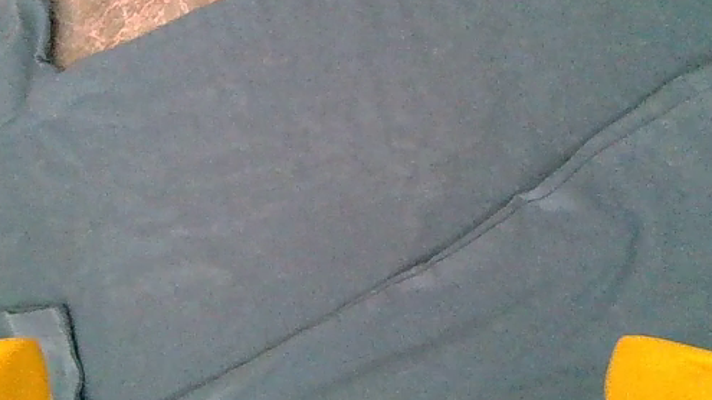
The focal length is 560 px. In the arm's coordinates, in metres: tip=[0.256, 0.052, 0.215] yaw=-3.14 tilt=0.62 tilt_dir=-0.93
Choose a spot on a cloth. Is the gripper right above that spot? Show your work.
Cloth: pixel (207, 189)
Going straight down, the gripper lands at: (484, 234)
Offset right in the image ≈ -0.159 m
Offset up in the image ≈ 0.020 m
Image right, in the arm's axes = (cos(yaw), sin(yaw)) = (cos(-3.14), sin(-3.14)) = (-1.000, -0.002)
Image up, in the arm's axes = (-sin(yaw), cos(yaw)) = (0.002, -1.000)
Move = offset right · image right + offset up · image up = -0.159 · (-1.000, -0.002) + 0.020 · (0.002, -1.000) = (0.159, -0.020) m
Goal = tip + move = (0.256, 0.052) + (0.159, -0.020) = (0.415, 0.032) m
Distance to move = √(0.159² + (-0.020)²) = 0.160 m
Lined up (within 0.02 m)? 0.160 ≥ 0.02, so no
